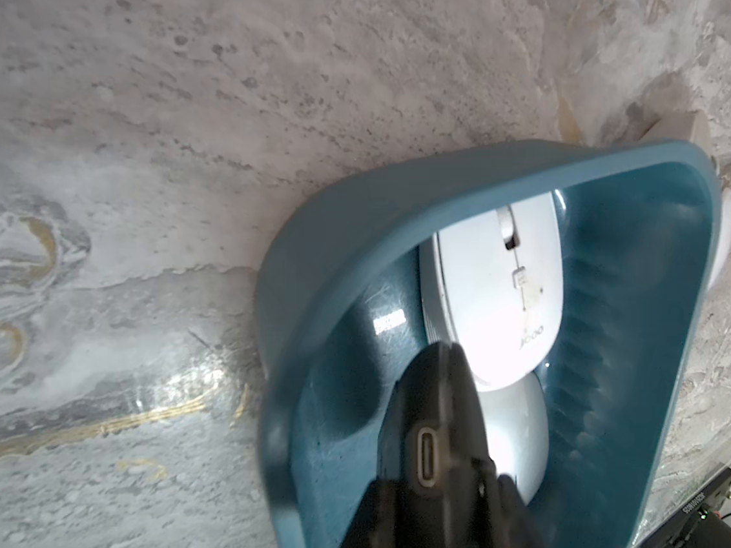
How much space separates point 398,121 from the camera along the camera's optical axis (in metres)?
0.143

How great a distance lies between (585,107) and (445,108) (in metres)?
0.075

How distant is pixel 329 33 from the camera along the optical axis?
0.125 metres

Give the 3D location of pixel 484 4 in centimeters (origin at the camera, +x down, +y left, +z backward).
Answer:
(-8.6, -4.1, -13.9)

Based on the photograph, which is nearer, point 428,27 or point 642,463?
point 428,27

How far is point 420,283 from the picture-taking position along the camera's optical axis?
155 mm

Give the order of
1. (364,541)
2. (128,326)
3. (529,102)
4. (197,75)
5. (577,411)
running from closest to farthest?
(364,541) → (197,75) → (128,326) → (529,102) → (577,411)

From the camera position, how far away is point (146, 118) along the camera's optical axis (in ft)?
0.387

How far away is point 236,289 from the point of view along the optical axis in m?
0.146

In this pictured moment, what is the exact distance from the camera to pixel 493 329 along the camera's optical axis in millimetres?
151

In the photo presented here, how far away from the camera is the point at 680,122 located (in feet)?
0.612

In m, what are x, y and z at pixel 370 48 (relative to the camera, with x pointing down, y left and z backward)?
(-0.065, -0.002, -0.131)

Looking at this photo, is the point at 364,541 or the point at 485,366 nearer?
the point at 364,541

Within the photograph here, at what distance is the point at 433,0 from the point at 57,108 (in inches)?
4.09

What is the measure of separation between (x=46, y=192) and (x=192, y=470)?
97 mm

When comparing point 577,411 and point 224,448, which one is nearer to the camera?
point 224,448

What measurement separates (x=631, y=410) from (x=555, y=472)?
0.070 metres

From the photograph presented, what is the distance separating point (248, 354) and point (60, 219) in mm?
64

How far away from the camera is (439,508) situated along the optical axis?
7.5cm

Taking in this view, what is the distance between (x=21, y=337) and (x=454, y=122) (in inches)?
5.43

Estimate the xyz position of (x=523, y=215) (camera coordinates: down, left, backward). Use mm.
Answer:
(-20, -57, -148)

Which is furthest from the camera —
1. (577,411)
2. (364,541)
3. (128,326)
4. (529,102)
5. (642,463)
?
(577,411)

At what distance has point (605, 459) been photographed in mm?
200
